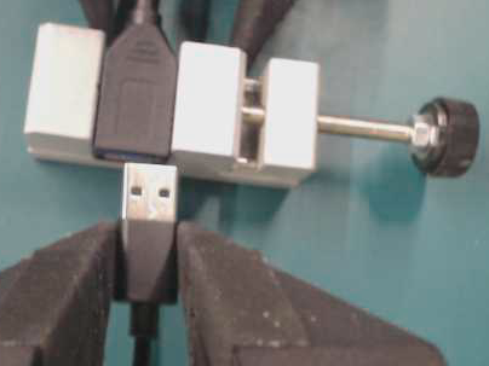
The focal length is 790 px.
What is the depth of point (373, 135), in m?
0.17
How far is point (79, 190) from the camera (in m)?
0.18
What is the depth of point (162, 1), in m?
0.19
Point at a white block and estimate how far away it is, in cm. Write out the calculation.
Pixel: (61, 118)
Opposite edges: (60, 159), (67, 25)
Span in the image = √((67 - 60)² + (159 - 25)²) = 134 px
Physical span ≈ 2.9 cm
Distance from the camera = focal length · physical span / span in the image = 790 · 2.9 / 134 = 17.1 cm
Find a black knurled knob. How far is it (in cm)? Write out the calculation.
Pixel: (455, 116)
Opposite edges: (441, 176), (454, 100)
Span in the image = √((454 - 441)² + (176 - 100)²) = 77 px
Physical span ≈ 1.7 cm
Distance from the camera = focal length · physical span / span in the image = 790 · 1.7 / 77 = 17.4 cm
